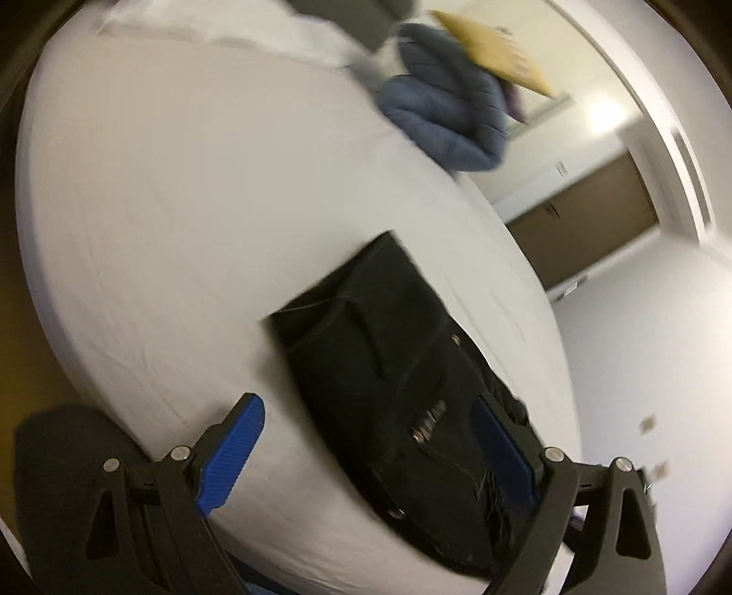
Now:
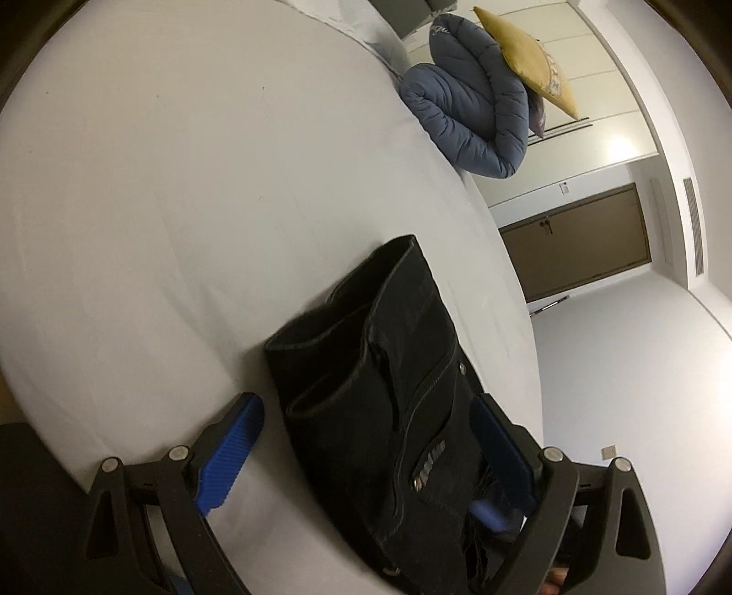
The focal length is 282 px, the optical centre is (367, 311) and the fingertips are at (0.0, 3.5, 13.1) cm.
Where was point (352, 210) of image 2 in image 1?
[337, 219]
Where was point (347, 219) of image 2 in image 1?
[332, 227]
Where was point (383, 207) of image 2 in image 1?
[368, 212]
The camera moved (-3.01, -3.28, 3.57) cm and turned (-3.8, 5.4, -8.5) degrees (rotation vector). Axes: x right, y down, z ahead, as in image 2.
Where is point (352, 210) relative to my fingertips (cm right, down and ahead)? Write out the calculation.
Match in image 1: (337, 219)
Lens distortion: small
Corrected for the turn = (337, 219) rotated by (3.8, -5.4, 8.5) degrees = (325, 191)
Shift in x = 325 - 352 = -27 px
Pixels from centre = 325 - 367 = -42 px
Depth = (focal length * move right - pixels from centre * move ahead) / shift = (282 * (-3.01) - (-42) * 3.57) / (-27) = (-848.82 - (-149.94)) / (-27) = -698.88 / (-27) = 25.9 cm
Right of the camera: about -1.4 cm
Down from the camera: about -9.7 cm
Offset = (right, down, depth) - fingertips = (-1.4, -9.7, 25.9) - (0.0, 3.5, 13.1) = (-1.4, -13.2, 12.8) cm
Would closing now pinch that exact spot? no
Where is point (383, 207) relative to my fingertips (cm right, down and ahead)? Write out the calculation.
Match in image 1: (368, 212)
Lens distortion: small
Corrected for the turn = (368, 212) rotated by (3.8, -5.4, 8.5) degrees = (358, 190)
Shift in x = 358 - 383 = -25 px
Pixels from centre = 358 - 367 = -9 px
Depth = (focal length * move right - pixels from centre * move ahead) / shift = (282 * (-3.01) - (-9) * 3.57) / (-25) = (-848.82 - (-32.13)) / (-25) = -816.69 / (-25) = 32.7 cm
Right of the camera: about 1.8 cm
Down from the camera: about -12.7 cm
Offset = (right, down, depth) - fingertips = (1.8, -12.7, 32.7) - (0.0, 3.5, 13.1) = (1.8, -16.2, 19.6) cm
Would closing now pinch that exact spot? no
